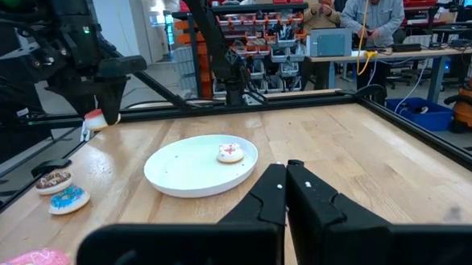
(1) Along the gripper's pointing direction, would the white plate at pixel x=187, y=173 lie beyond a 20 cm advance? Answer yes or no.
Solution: Yes.
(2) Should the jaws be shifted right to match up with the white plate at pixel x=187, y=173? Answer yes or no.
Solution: No.
